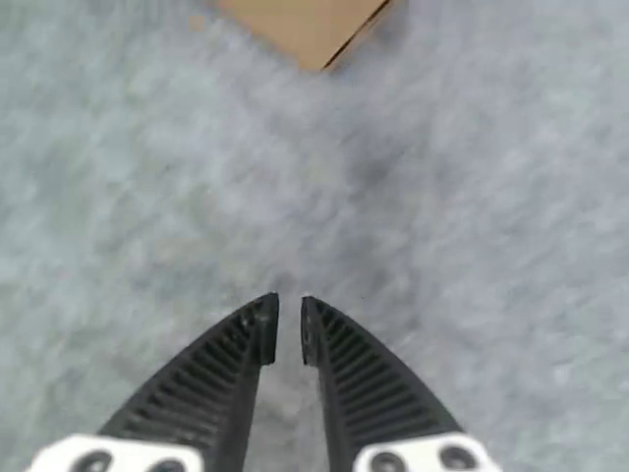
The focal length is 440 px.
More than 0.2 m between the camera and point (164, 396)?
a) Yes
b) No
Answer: b
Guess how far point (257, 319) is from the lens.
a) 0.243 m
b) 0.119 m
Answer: b
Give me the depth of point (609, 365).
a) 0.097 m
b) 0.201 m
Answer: b
